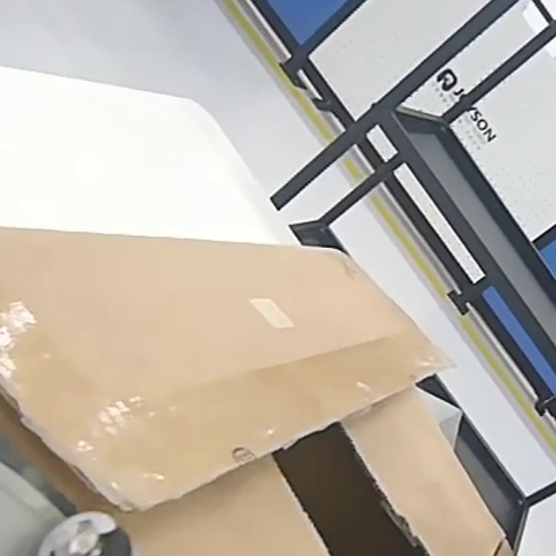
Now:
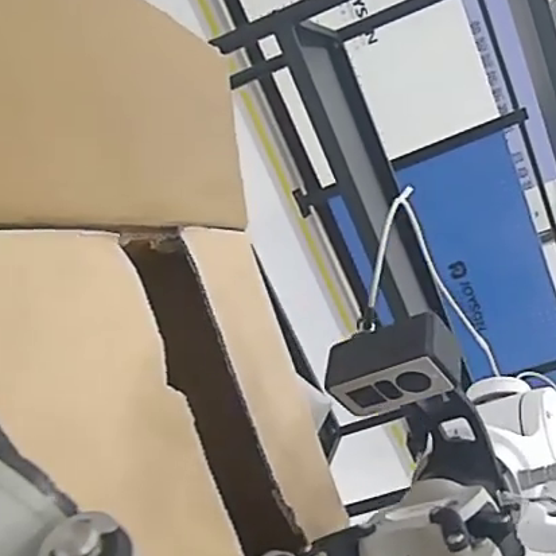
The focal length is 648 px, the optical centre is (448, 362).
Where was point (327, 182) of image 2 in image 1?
[477, 276]
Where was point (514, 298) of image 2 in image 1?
out of view
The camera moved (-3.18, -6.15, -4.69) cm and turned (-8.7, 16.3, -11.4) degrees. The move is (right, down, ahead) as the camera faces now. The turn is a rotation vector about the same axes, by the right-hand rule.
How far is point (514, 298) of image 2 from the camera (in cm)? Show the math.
In image 1: out of view, so can't triangulate
Estimated depth ≈ 317.1 cm
